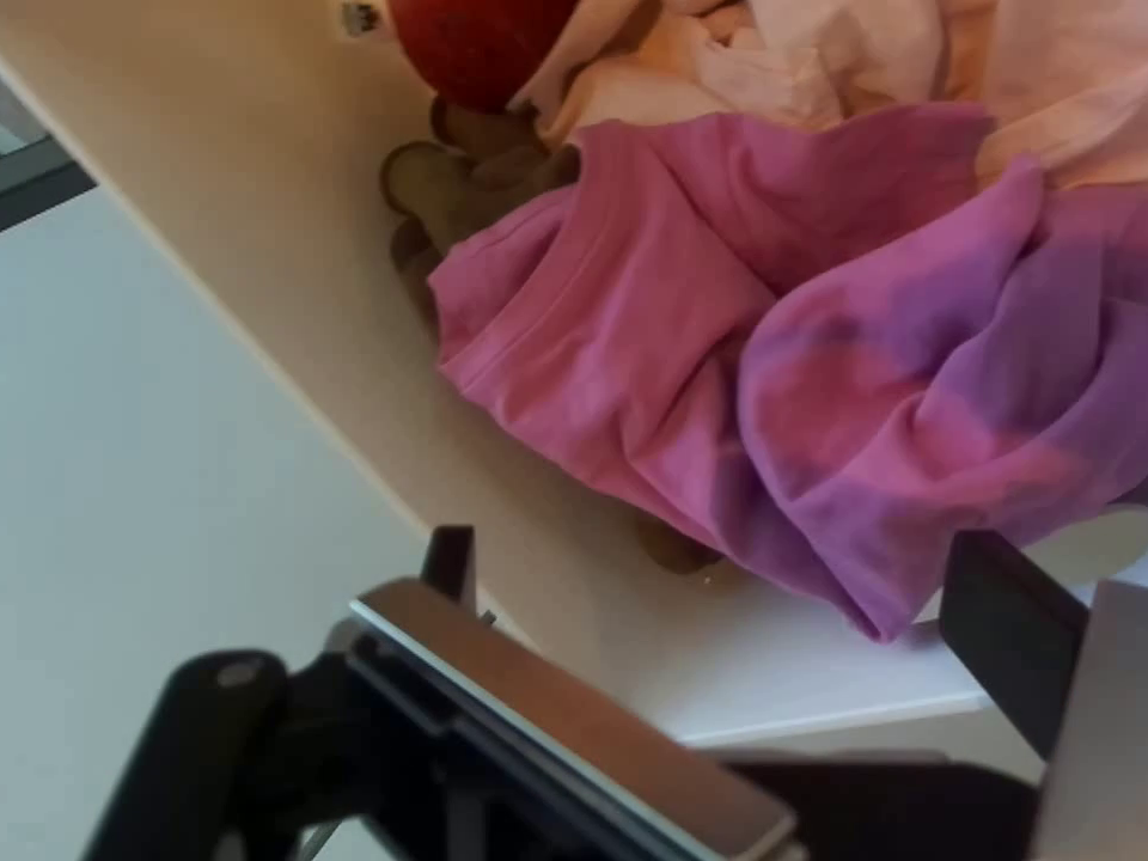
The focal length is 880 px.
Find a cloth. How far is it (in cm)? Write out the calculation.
Pixel: (880, 408)
Opposite edges: (576, 184), (1135, 483)
Size in the image = sqrt((1135 - 576)**2 + (483 - 184)**2) = 634 px
Real size ~ 18.1 cm
Distance from the camera = focal length * real size / size in the image = 880 * 18.1 / 634 = 25.1 cm
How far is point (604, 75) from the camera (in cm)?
31.8
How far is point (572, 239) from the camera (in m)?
0.289
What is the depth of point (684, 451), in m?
0.282
